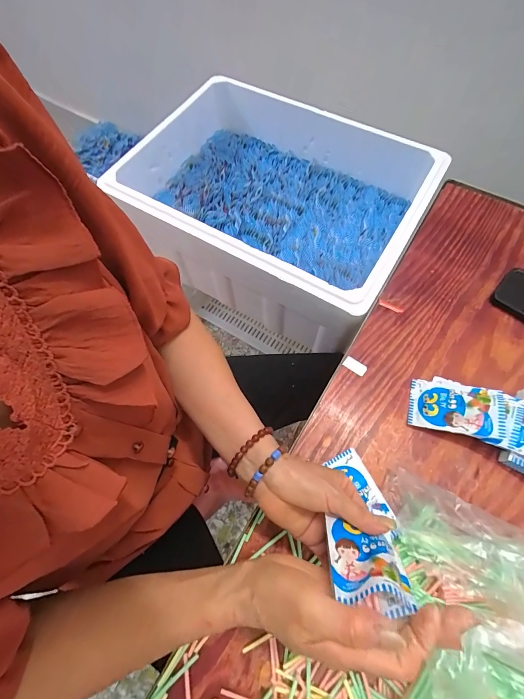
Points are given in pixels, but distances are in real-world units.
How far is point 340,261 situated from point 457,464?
0.43 metres

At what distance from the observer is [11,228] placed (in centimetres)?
17.3

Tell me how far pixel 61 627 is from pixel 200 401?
21.2 centimetres

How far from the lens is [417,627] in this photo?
20.8cm

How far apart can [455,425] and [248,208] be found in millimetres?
604

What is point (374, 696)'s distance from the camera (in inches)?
11.93

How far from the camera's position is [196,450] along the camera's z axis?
0.44 m

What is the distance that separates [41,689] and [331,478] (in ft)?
0.94

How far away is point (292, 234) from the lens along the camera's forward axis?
70.0cm

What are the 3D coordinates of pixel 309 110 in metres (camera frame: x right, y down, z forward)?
(0.102, -0.518, 0.687)

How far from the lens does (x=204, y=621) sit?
243 mm

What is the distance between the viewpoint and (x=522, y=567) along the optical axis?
0.29 meters

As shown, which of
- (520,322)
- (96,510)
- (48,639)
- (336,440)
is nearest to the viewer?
(96,510)

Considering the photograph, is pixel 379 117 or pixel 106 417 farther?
pixel 379 117

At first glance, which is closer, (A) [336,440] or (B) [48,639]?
(B) [48,639]

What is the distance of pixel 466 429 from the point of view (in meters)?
0.39

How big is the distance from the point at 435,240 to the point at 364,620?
564mm

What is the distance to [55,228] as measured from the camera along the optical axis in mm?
188

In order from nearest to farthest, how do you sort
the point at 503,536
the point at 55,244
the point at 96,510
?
the point at 55,244 → the point at 96,510 → the point at 503,536

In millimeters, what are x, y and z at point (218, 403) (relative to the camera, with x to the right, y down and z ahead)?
(-45, 56, 331)

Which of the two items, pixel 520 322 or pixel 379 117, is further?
pixel 379 117

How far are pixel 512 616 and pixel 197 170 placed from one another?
0.90m

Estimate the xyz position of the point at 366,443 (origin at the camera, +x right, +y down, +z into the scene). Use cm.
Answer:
(13.7, 12.2, 41.2)
